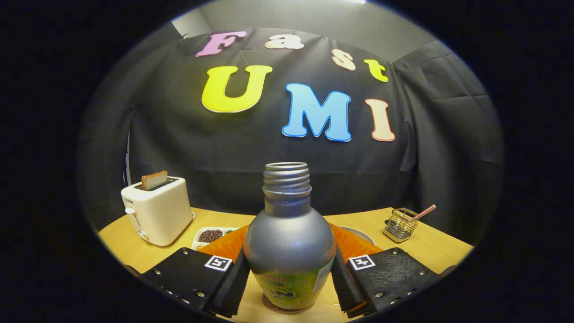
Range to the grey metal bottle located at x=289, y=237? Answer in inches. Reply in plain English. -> The camera is separated from the grey metal bottle located at x=289, y=237 by 3.0 inches.
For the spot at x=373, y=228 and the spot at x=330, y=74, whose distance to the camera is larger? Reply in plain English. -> Of the spot at x=373, y=228 and the spot at x=330, y=74, the camera is farther from the spot at x=330, y=74.
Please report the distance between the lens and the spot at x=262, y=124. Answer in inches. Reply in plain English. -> In camera coordinates, the spot at x=262, y=124 has a depth of 20.8 inches.
